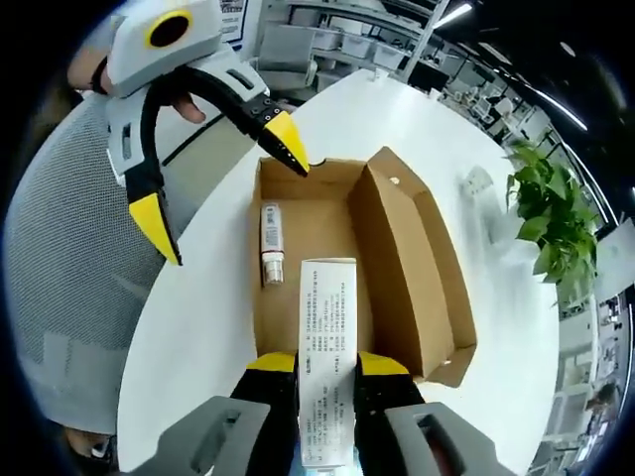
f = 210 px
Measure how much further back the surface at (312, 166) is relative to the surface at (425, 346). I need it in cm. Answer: About 8.2 cm further away.
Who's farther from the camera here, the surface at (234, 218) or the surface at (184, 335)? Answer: The surface at (234, 218) is the more distant one.
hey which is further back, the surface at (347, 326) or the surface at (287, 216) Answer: Looks like the surface at (287, 216).
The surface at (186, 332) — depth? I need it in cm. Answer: About 21.1 cm from the camera.
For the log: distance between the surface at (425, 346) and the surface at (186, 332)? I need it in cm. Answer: roughly 28.5 cm
